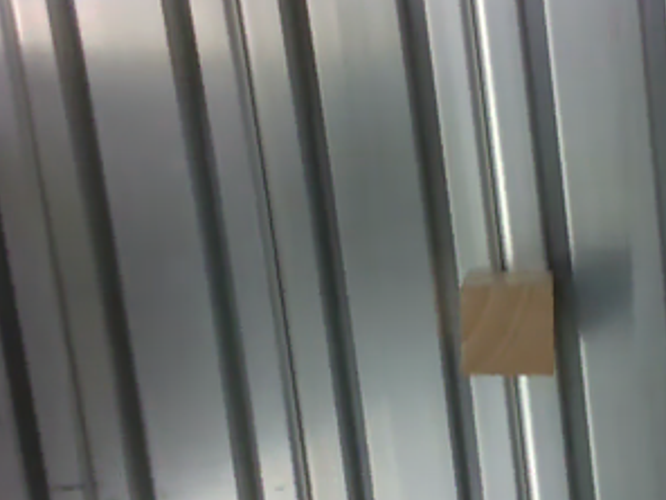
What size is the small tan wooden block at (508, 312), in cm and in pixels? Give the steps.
Real size ~ 3.3 cm
Edges: (508, 273), (508, 375)
Size in the image = 375 - 273 = 102 px
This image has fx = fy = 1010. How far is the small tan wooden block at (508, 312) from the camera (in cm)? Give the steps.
Distance = focal length * real size / size in the image = 1010 * 3.3 / 102 = 32.7 cm
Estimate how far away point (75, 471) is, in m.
0.38
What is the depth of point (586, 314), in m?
0.35
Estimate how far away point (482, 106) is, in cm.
34.5
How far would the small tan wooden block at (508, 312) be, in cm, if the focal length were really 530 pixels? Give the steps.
Distance = focal length * real size / size in the image = 530 * 3.3 / 102 = 17.1 cm
